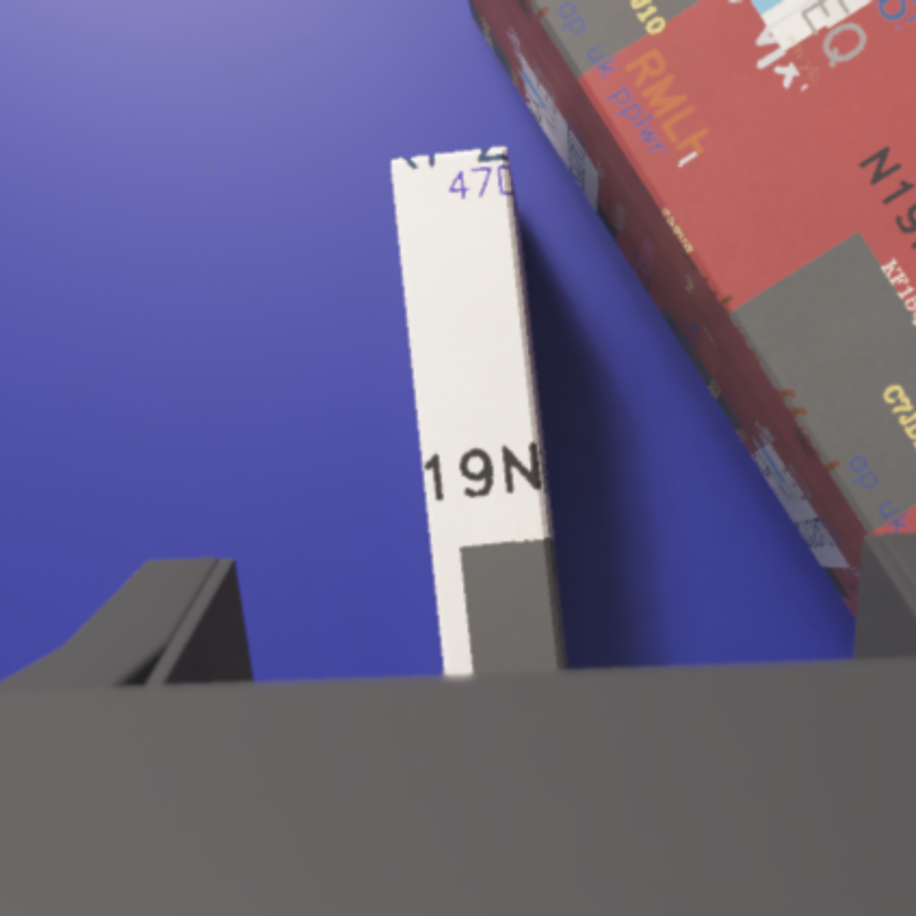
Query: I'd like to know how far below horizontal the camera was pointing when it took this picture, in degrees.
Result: approx. 82 deg
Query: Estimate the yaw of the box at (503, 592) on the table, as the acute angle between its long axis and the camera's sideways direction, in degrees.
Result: approx. 84 deg
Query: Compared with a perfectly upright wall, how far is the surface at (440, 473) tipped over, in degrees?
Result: approx. 89 deg
